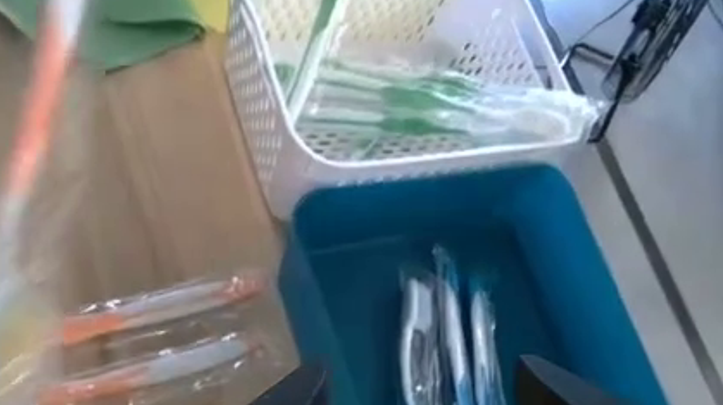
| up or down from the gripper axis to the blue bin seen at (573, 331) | down |
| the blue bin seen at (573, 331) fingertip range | 0.280 meters |
